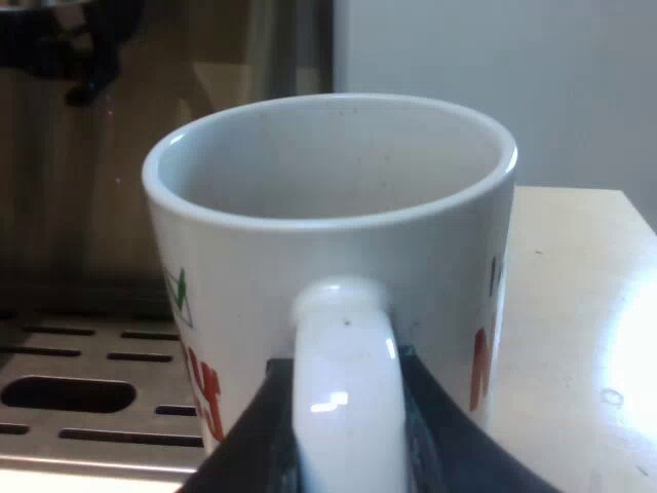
What's the depth of the spot at pixel (x=527, y=205) in this frame, in cm? Return JSON. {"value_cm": 59.1}
Give me the range from the camera to the spot at pixel (x=283, y=286). Answer in cm. Return JSON. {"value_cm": 11.9}
Tell me the distance between the camera and the spot at pixel (x=46, y=361). Answer in cm. Return JSON. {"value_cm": 28.7}
The spot at pixel (x=612, y=421) from the spot at pixel (x=283, y=286), distance, in cm? Return JSON. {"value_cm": 29.3}
Kindly provide the distance between the spot at pixel (x=352, y=347) and the spot at pixel (x=527, y=205). Answer in cm. Return JSON. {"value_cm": 52.6}
Given the spot at pixel (x=137, y=116) and the spot at pixel (x=534, y=366), return the one farther from the camera. Return JSON. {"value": "spot at pixel (x=534, y=366)"}
Compute the depth of the spot at pixel (x=612, y=421) in camera coordinates. Answer in cm. Return JSON. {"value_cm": 34.8}
